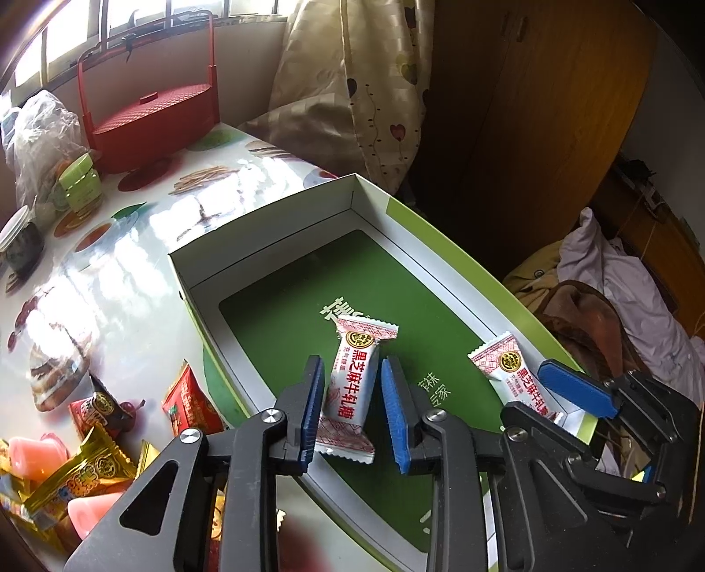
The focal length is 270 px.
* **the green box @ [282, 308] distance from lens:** 158mm.
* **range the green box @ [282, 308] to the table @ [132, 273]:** 130mm.
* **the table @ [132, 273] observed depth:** 160mm.
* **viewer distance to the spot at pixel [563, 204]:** 575mm.
